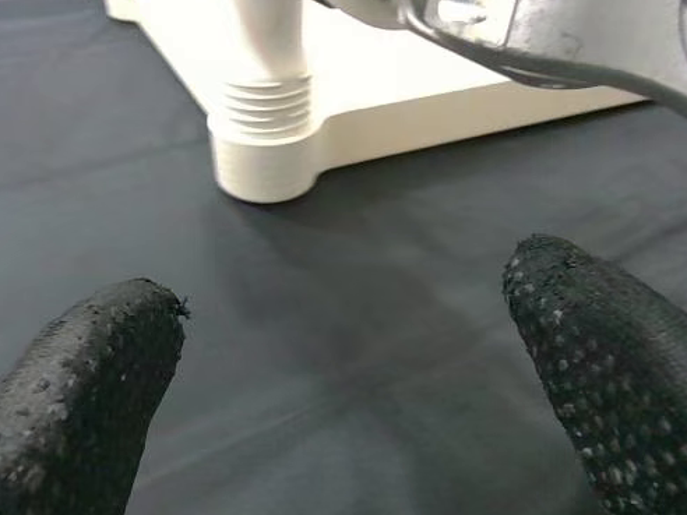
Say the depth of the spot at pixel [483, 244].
Approximately 10.7 inches.

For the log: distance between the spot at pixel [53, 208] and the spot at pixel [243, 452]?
Close to 6.6 inches.

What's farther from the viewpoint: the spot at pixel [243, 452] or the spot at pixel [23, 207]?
It's the spot at pixel [23, 207].

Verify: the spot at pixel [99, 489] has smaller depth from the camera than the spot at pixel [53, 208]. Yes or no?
yes

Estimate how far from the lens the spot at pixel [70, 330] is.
The depth is 2.9 inches.

